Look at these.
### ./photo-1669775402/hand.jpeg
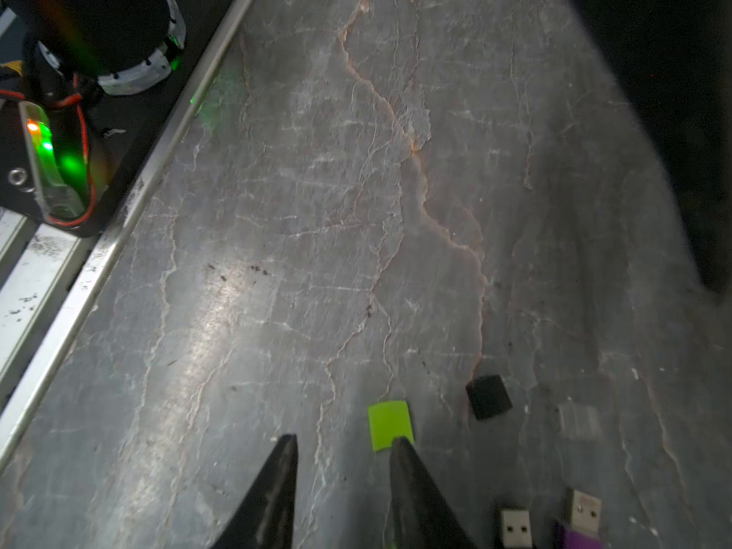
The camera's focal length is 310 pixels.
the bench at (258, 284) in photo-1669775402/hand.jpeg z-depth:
5.8 inches
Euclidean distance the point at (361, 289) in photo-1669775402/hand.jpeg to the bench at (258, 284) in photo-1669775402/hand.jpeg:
2.0 inches
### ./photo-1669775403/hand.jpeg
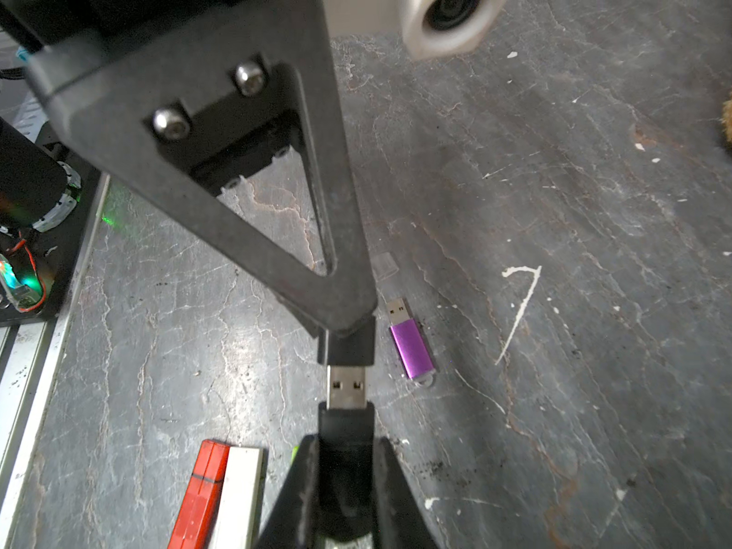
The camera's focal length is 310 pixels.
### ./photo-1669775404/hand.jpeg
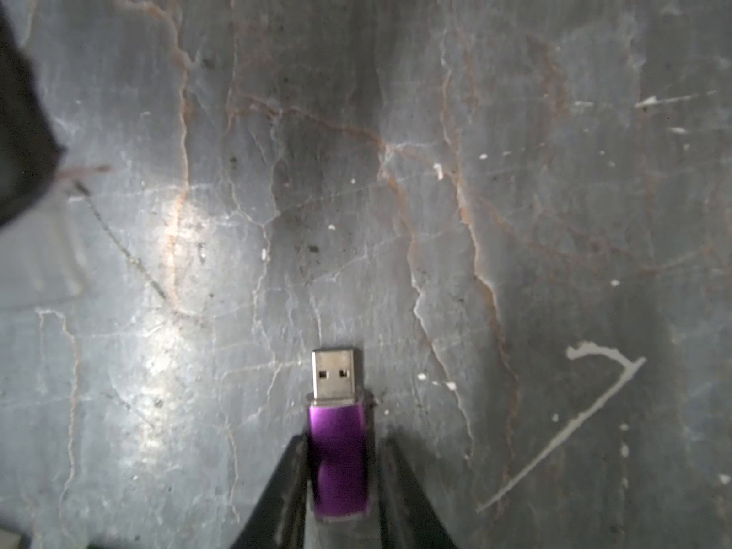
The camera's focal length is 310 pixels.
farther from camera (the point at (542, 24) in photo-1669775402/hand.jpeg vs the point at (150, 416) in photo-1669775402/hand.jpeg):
The point at (542, 24) in photo-1669775402/hand.jpeg
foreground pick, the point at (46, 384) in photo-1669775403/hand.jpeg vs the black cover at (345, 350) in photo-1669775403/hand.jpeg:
The black cover at (345, 350) in photo-1669775403/hand.jpeg
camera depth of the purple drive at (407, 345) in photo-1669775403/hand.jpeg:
7.4 inches
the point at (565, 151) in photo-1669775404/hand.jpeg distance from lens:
3.9 inches
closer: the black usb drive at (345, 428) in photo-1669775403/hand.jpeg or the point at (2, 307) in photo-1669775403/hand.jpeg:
The black usb drive at (345, 428) in photo-1669775403/hand.jpeg
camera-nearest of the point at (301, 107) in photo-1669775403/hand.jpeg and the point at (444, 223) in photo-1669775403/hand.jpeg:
The point at (301, 107) in photo-1669775403/hand.jpeg
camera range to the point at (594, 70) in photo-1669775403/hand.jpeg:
11.0 inches
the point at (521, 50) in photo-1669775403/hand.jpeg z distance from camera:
11.6 inches
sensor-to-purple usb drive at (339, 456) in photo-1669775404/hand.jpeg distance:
3.6 inches
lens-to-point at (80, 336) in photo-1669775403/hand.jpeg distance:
8.2 inches
